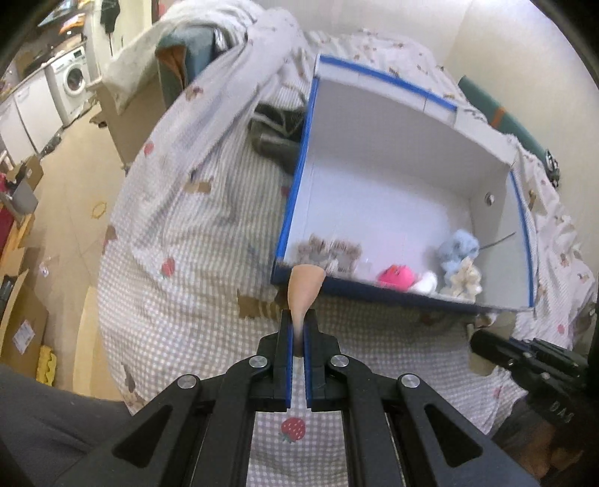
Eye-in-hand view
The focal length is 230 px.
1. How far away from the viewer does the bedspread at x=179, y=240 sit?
26.0cm
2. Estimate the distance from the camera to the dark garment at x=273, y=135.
34.5cm
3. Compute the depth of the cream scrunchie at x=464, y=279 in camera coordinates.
23.5cm
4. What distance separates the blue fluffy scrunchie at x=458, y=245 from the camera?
26.0cm
